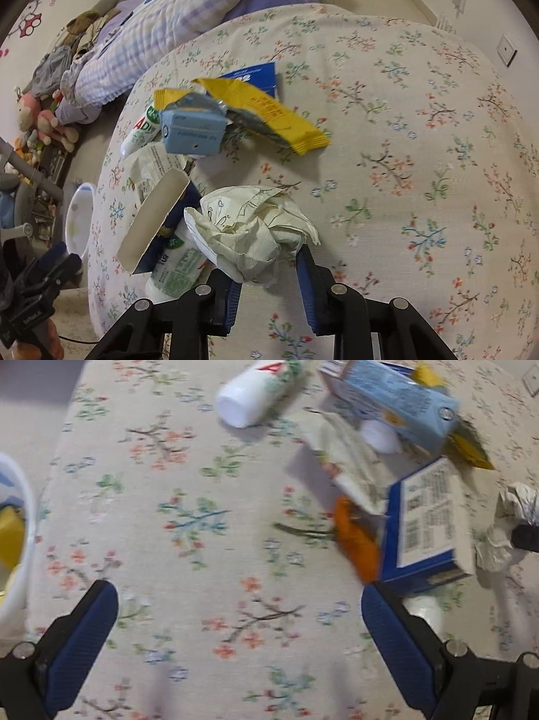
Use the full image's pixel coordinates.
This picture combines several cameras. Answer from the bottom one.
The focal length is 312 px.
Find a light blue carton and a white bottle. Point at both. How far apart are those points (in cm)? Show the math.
Light blue carton: pixel (394, 393), depth ≈ 20.4 cm
White bottle: pixel (262, 388), depth ≈ 22.6 cm
Difference across the image ≈ 9.9 cm
Depth difference = 22.6 − 20.4 = 2.2 cm
Straight-line distance = √(difference across the image² + depth difference²) = √(9.9² + 2.2²) = 10.1 cm
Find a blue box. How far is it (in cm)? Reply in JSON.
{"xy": [423, 530], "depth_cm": 16.5}
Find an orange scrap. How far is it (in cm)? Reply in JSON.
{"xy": [353, 541], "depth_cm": 19.5}
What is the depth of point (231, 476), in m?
0.23
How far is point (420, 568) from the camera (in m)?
0.15
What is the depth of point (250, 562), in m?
0.20
